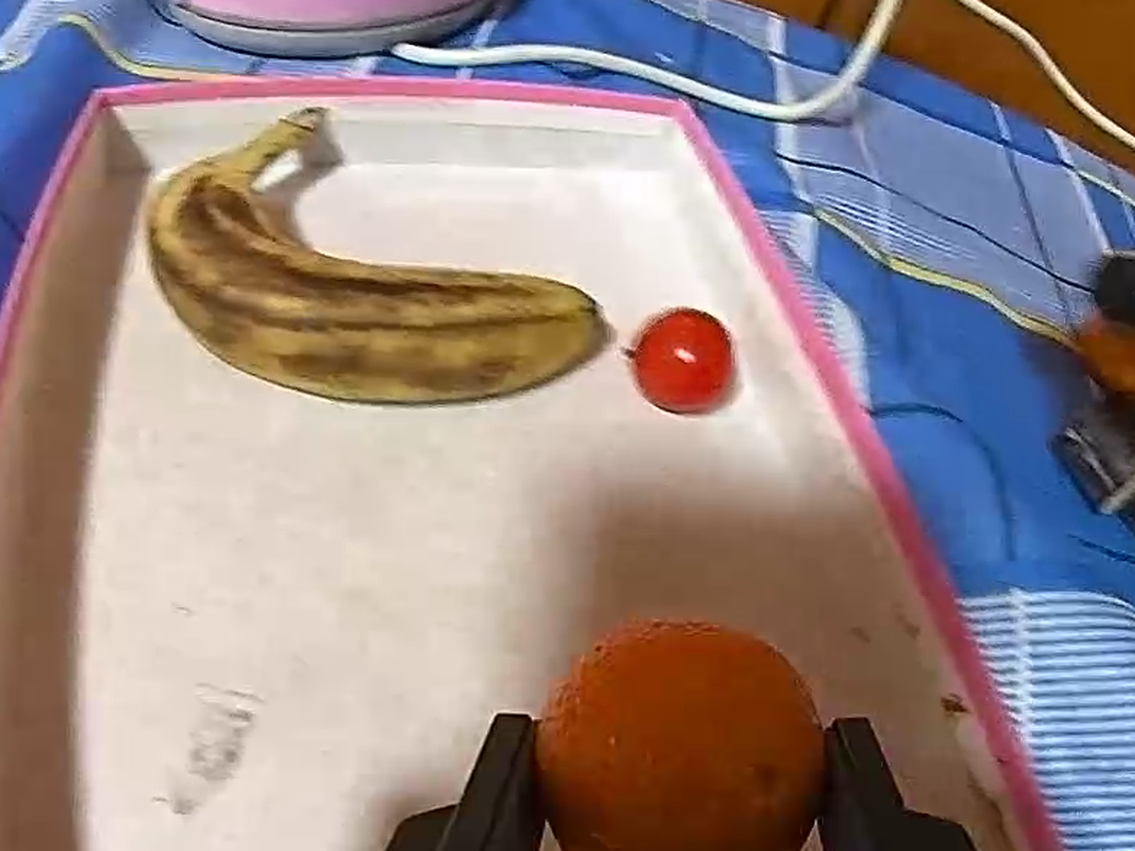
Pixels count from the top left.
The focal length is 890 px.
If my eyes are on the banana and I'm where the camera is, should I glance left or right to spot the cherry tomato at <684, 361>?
Right.
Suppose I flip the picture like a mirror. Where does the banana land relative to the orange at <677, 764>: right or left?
Right.
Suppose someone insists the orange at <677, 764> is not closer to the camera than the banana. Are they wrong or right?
Wrong.
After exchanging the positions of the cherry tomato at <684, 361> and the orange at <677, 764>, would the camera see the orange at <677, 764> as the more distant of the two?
Yes.
